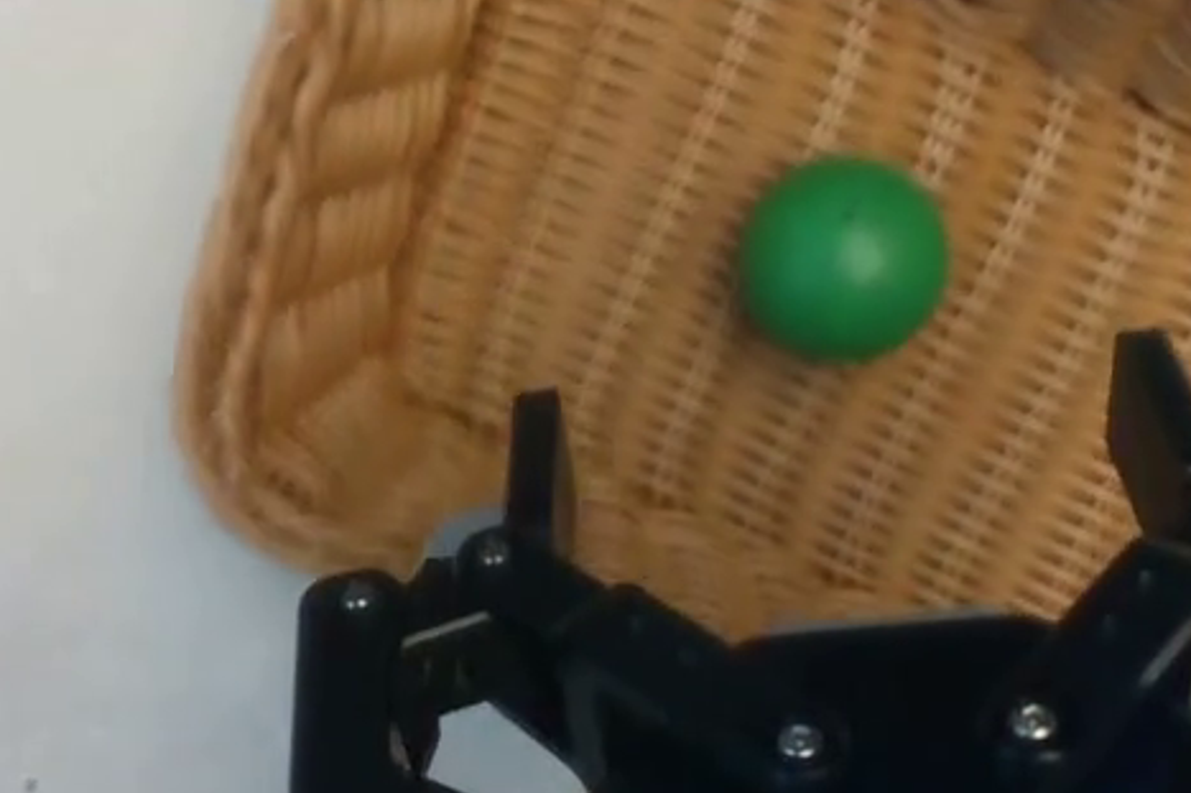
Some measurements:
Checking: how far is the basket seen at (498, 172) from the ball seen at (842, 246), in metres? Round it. 0.08 metres.
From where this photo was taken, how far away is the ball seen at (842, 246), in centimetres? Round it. 32 centimetres.
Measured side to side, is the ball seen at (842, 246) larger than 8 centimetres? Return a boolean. False
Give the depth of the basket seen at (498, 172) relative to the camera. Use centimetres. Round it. 35 centimetres.
